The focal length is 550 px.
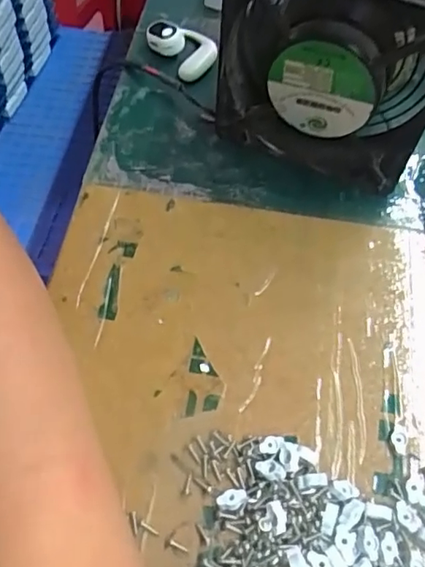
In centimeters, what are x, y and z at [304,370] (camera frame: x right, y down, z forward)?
(4.7, 4.5, 28.4)

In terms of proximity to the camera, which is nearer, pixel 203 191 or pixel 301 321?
pixel 301 321

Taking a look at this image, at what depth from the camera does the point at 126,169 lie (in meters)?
0.35

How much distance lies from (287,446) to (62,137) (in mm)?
638

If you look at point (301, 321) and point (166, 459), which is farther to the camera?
point (301, 321)

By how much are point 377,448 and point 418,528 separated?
0.126 feet

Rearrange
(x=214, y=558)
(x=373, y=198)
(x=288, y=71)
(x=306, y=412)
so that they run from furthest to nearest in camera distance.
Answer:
(x=373, y=198), (x=288, y=71), (x=306, y=412), (x=214, y=558)

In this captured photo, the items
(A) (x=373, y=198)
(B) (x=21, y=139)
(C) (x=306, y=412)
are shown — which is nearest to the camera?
(C) (x=306, y=412)

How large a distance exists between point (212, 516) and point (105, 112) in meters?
0.26

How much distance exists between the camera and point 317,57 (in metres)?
0.29

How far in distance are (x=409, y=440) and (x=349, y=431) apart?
0.03m

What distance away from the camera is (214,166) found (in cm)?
35.6

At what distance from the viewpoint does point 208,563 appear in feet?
0.78

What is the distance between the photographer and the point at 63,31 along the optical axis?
878 mm

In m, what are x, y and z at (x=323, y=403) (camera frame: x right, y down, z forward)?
(0.055, 0.060, 0.276)

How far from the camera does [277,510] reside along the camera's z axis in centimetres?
23.9

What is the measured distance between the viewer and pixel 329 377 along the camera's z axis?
284 mm

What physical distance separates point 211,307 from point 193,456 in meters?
0.08

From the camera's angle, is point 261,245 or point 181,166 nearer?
point 261,245

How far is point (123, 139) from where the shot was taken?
1.192ft

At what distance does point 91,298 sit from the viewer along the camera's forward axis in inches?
11.99

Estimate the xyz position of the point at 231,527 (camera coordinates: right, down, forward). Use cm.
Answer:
(0.9, 11.0, 24.5)

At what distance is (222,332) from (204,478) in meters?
0.08
